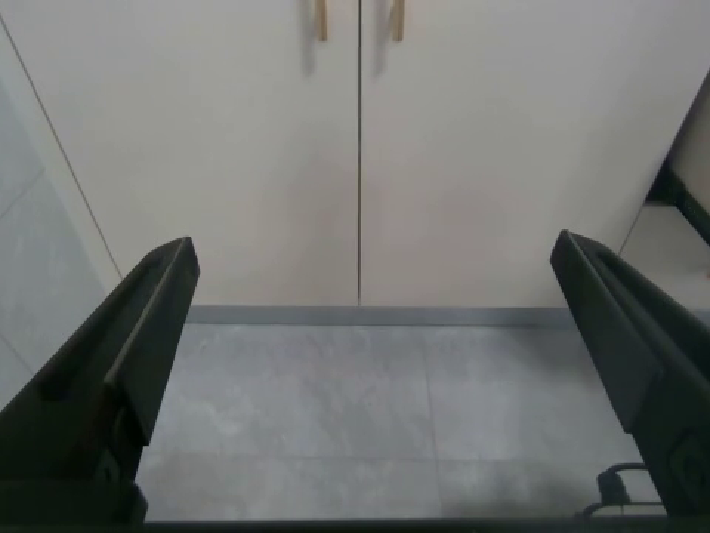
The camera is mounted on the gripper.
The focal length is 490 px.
**Question:** how far away is the point at 524,150 from the camera in this shot
Answer in cm. No need to be exact. Digits only.
**Answer:** 66

**Question:** Estimate how far from the lens the point at 435,212 is. Answer in cm. No need to be exact. Digits only.
**Answer:** 74

**Question:** Which is farther out, the point at 150,48 or the point at 583,391?
**Answer:** point at 583,391

